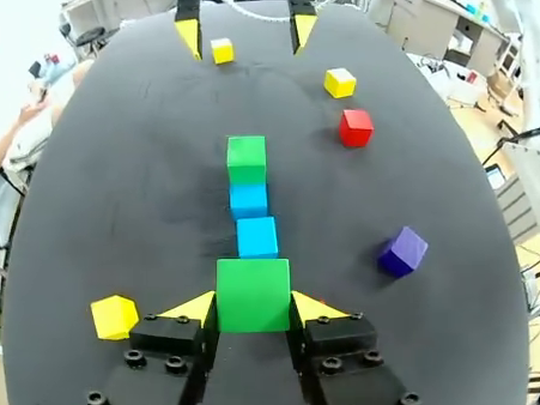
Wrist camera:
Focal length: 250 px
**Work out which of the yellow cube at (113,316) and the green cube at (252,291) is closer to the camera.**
Closer: the green cube

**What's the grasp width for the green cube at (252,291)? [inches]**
Approximately 1.2 inches.

